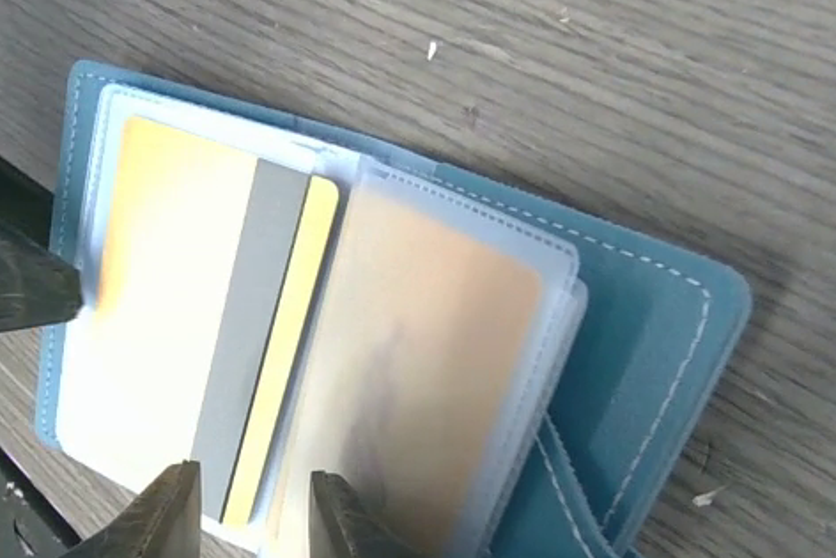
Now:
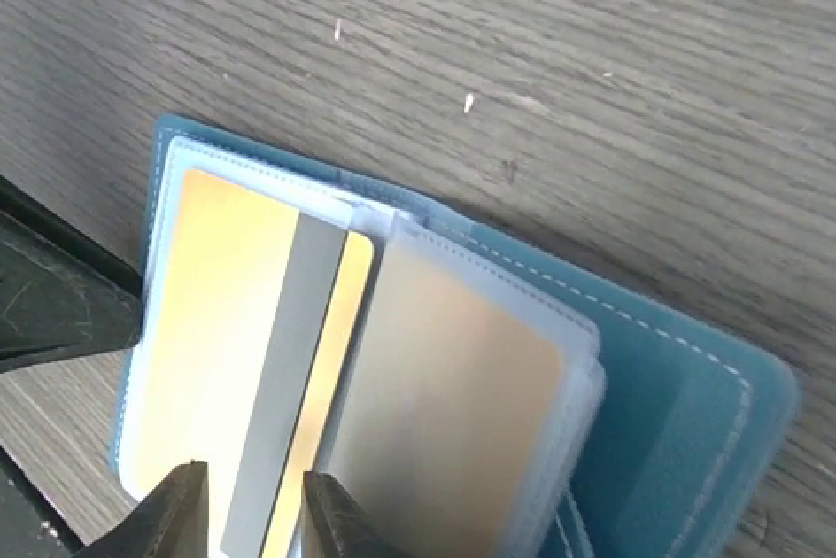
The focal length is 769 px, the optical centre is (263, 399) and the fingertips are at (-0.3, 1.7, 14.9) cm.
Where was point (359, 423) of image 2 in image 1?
[329, 364]
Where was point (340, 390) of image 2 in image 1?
[307, 333]
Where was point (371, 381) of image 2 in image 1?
[336, 318]
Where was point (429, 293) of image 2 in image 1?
[400, 232]
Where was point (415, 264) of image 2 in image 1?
[384, 205]
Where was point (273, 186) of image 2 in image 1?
[227, 134]
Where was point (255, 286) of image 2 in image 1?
[210, 235]
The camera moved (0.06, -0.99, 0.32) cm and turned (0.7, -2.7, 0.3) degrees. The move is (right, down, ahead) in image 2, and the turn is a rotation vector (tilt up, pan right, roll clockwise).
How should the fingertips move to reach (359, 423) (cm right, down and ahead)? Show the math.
Same point in image 1: (329, 364)
Lens distortion: small
Without the rotation = (329, 364) rotated by (-0.7, 2.7, -0.3) degrees = (365, 373)
Shift in y = 373 - 423 = -50 px
Pixels from centre = 373 - 399 = -26 px
Depth = (focal length × move down - pixels from centre × move ahead) / shift = (769 × (-0.99) - (-26) × 0.32) / (-50) = (-761.31 - (-8.32)) / (-50) = -752.99 / (-50) = 15.1 cm
Right of the camera = (x - centre x) × depth / focal length = (359 - 263) × 15.1 / 769 = 1.9 cm
Down from the camera = (y - centre y) × depth / focal length = (423 - 399) × 15.1 / 769 = 0.5 cm
From the fingertips = (right, down, depth) - fingertips = (1.9, 0.5, 15.1) - (-0.3, 1.7, 14.9) = (2.2, -1.2, 0.2) cm
Is that point where the fingertips would close? maybe
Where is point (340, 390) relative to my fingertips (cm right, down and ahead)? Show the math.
Same point in image 1: (307, 333)
Lens distortion: small
Without the rotation = (307, 333) rotated by (-0.7, 2.7, -0.3) degrees = (343, 342)
Shift in y = 342 - 390 = -48 px
Pixels from centre = 342 - 399 = -57 px
Depth = (focal length × move down - pixels from centre × move ahead) / shift = (769 × (-0.99) - (-57) × 0.32) / (-48) = (-761.31 - (-18.24)) / (-48) = -743.07 / (-48) = 15.5 cm
Right of the camera = (x - centre x) × depth / focal length = (340 - 263) × 15.5 / 769 = 1.6 cm
Down from the camera = (y - centre y) × depth / focal length = (390 - 399) × 15.5 / 769 = -0.2 cm
From the fingertips = (right, down, depth) - fingertips = (1.6, -0.2, 15.5) - (-0.3, 1.7, 14.9) = (1.9, -1.9, 0.6) cm
Is that point where the fingertips would close? no
